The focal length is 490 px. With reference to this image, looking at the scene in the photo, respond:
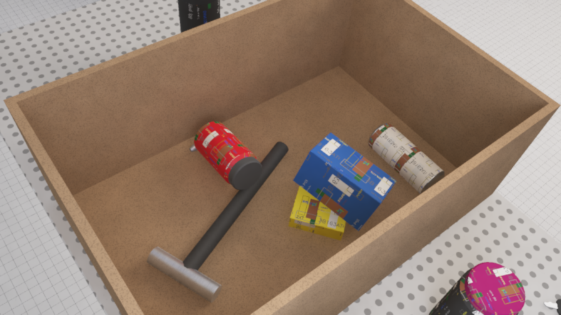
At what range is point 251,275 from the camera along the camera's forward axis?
705mm

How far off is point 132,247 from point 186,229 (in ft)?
0.27

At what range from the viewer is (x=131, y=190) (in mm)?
777

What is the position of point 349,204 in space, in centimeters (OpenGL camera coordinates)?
(10.1, -6.9, -71.0)

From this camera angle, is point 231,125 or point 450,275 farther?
point 231,125

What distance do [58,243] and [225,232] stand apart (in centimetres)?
100.4

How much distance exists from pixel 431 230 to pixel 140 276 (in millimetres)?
422

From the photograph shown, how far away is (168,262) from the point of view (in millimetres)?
680

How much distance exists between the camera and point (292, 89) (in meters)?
0.95

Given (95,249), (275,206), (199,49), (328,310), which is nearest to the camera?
(95,249)

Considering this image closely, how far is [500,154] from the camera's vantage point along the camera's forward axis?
63.2 cm

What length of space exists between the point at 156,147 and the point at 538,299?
2.099ft

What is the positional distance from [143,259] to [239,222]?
0.497ft

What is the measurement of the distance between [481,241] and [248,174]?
1.265 feet

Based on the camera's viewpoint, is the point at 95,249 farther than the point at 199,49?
No

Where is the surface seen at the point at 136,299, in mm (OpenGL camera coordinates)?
(-199, -196, -670)

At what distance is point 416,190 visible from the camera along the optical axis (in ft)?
2.65

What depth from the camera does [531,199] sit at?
1766mm

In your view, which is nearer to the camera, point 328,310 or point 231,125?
point 328,310

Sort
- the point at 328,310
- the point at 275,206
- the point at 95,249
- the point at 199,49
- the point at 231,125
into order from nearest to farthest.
the point at 95,249 → the point at 328,310 → the point at 199,49 → the point at 275,206 → the point at 231,125

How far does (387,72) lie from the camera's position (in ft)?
2.93

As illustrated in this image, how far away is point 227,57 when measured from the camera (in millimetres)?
771

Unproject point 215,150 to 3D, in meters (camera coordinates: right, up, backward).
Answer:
(-0.102, 0.011, -0.758)
